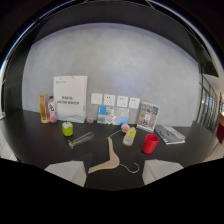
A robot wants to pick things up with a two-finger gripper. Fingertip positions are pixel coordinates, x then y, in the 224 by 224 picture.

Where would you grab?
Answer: [[142, 139], [158, 145]]

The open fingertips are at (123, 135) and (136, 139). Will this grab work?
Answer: Yes

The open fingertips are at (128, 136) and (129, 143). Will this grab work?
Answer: No

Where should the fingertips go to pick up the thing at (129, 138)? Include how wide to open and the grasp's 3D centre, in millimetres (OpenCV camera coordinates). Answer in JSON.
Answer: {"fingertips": [[124, 135], [135, 138]], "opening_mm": 72, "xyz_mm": [109, 147, 509]}

